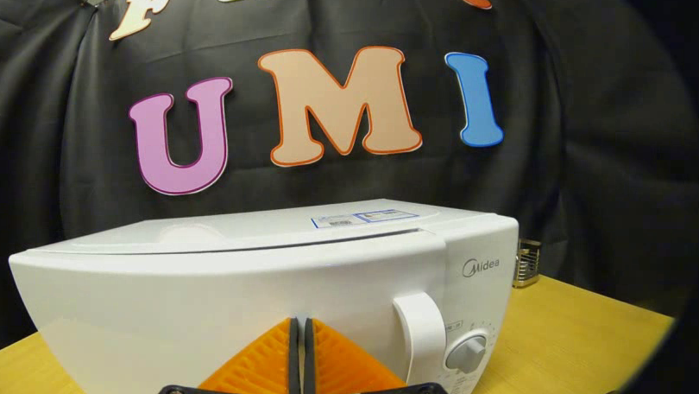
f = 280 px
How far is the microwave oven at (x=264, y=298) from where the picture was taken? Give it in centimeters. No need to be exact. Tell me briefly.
Approximately 14 centimetres.

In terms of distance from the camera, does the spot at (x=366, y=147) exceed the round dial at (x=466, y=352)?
yes

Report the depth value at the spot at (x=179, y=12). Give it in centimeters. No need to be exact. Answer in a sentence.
It's 55 centimetres away.

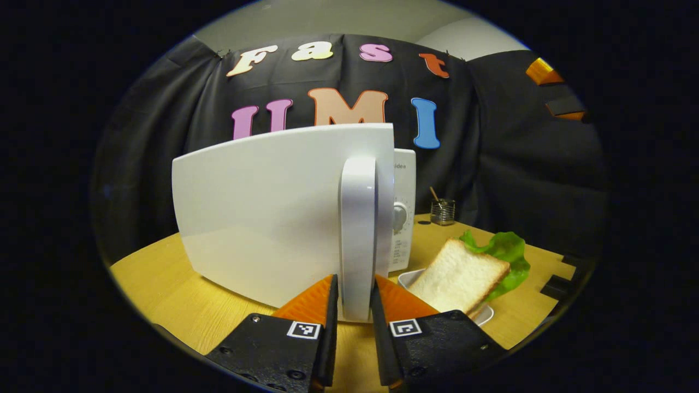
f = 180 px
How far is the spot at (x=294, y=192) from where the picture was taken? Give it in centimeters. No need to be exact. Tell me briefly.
Approximately 13 centimetres.

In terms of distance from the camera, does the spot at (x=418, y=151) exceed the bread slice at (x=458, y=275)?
yes

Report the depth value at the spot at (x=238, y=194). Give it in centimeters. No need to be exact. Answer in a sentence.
It's 13 centimetres away.

